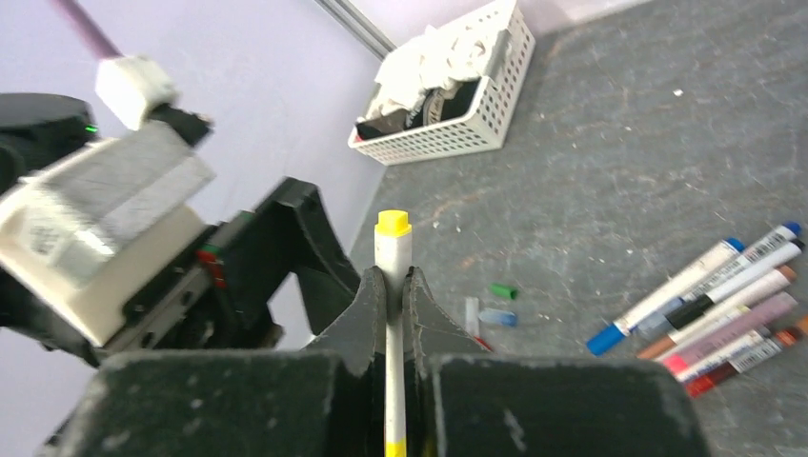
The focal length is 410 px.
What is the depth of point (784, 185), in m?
0.32
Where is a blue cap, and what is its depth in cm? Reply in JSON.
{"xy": [610, 337], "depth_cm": 35.3}
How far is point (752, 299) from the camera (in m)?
0.30
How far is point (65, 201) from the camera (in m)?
0.11
